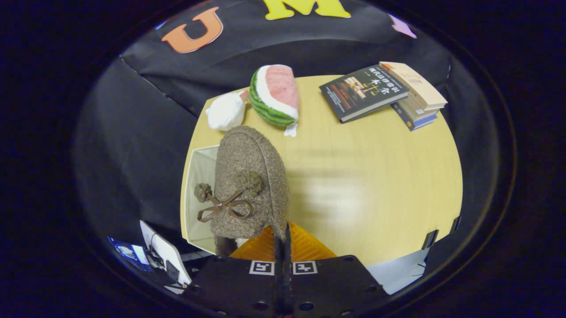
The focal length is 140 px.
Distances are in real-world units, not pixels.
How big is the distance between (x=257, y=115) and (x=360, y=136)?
1.195ft

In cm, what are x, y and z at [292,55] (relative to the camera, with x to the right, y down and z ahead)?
(2.6, -55.0, 46.2)

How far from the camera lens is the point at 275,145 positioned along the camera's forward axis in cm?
43.6

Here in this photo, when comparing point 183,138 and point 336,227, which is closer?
point 336,227

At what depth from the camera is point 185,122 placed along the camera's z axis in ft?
2.504

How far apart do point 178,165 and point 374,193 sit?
3.590 ft

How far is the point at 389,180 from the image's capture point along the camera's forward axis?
1.030ft

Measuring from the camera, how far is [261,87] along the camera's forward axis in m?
0.354

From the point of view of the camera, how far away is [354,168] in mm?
355

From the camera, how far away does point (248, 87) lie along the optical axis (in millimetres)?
574

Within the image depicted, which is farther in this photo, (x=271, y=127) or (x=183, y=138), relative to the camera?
(x=183, y=138)

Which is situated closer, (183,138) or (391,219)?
(391,219)

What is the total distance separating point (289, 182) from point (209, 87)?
749mm

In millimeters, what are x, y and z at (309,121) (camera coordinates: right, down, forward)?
(73, -150, 440)

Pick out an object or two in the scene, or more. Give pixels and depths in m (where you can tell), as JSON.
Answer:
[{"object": "watermelon-slice plush", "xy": [274, 94], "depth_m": 0.355}, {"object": "open storage box", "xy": [199, 172], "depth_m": 0.309}, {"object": "dark book", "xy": [362, 90], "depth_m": 0.341}, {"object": "brown fuzzy shoe", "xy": [250, 186]}, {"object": "wooden table", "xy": [376, 176], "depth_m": 0.330}]

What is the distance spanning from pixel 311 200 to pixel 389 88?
1.469 ft

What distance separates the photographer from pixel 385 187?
1.024 ft

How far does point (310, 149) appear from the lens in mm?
406
